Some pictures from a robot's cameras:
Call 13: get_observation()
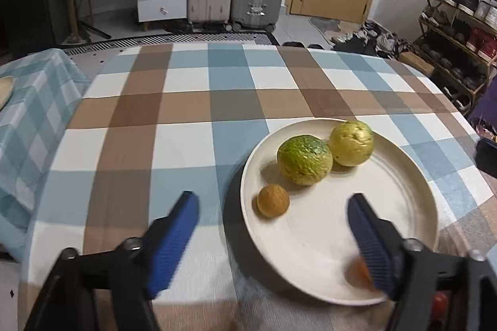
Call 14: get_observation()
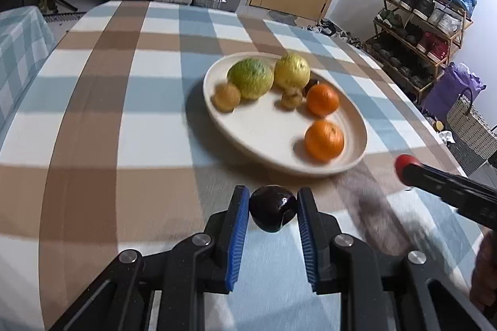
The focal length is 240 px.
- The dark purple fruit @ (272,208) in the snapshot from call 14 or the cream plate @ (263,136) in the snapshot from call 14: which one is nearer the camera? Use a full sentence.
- The nearer to the camera, of the dark purple fruit @ (272,208) in the snapshot from call 14 and the cream plate @ (263,136) in the snapshot from call 14, is the dark purple fruit.
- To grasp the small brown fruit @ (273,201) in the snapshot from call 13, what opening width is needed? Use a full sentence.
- The width of the small brown fruit @ (273,201) in the snapshot from call 13 is 2.7 centimetres.
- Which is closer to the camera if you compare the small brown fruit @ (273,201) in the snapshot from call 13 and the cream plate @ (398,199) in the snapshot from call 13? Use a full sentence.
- When the small brown fruit @ (273,201) in the snapshot from call 13 and the cream plate @ (398,199) in the snapshot from call 13 are compared by distance to the camera, the closer is the small brown fruit.
